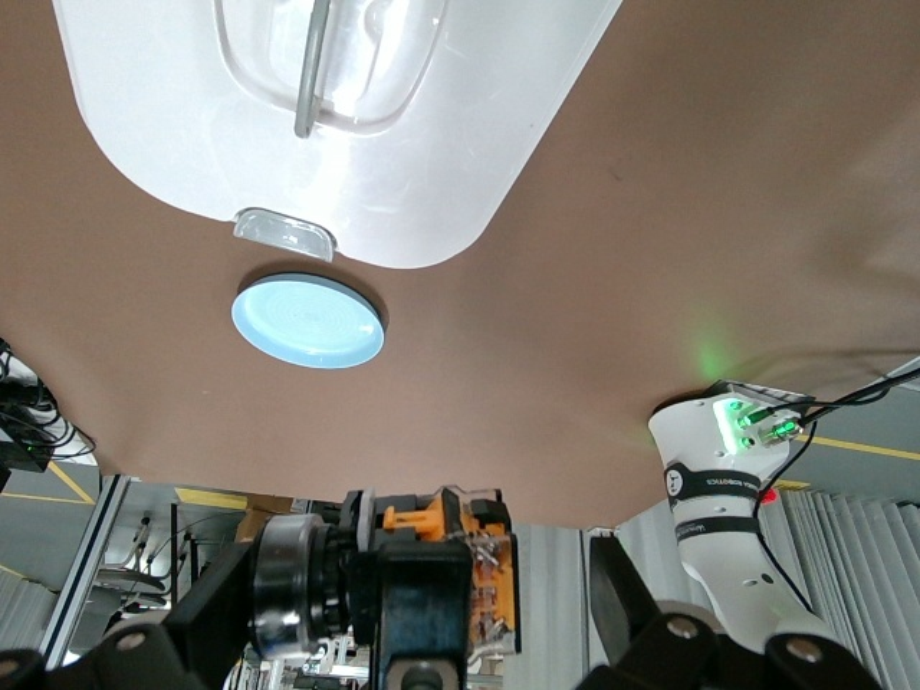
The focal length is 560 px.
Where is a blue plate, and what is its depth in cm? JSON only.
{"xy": [305, 319], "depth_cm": 71.2}
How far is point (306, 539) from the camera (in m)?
0.145
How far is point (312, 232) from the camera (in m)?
0.363
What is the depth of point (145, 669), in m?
0.095
